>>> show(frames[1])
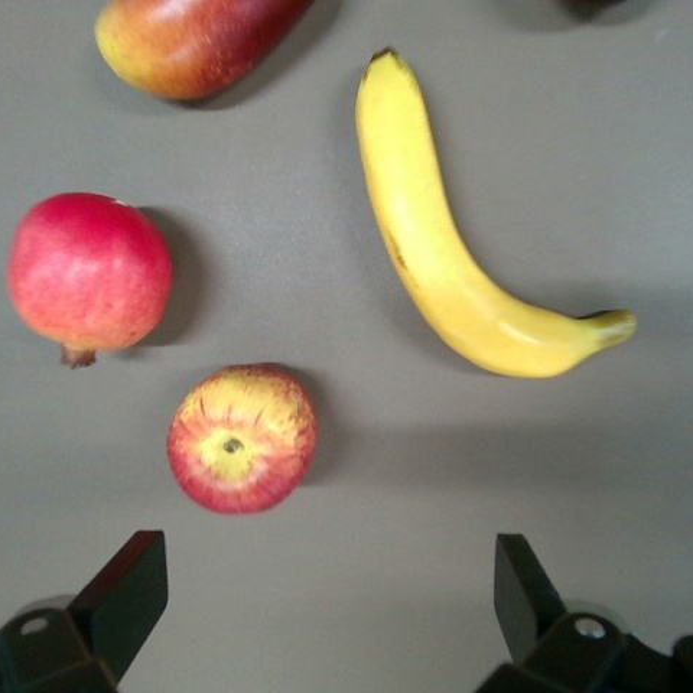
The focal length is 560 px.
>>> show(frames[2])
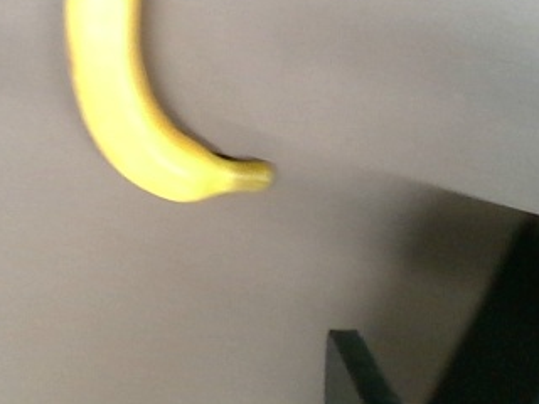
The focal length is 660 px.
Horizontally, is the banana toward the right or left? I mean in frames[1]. Right
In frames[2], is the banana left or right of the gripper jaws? Left
